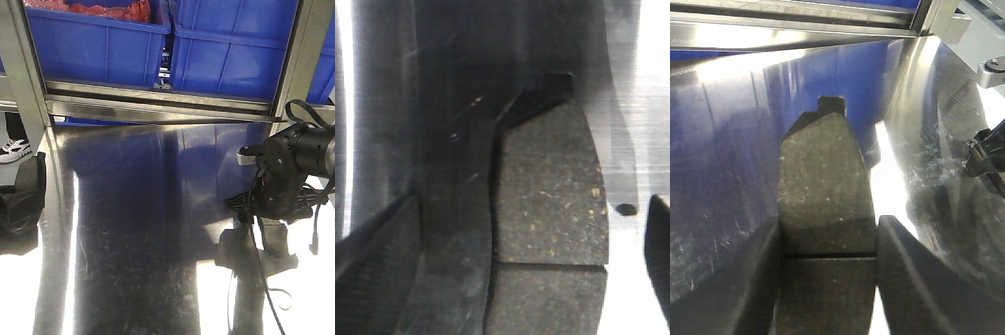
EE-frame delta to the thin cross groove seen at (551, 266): Right 6 millimetres, then down 18 millimetres, then forward 3 millimetres.
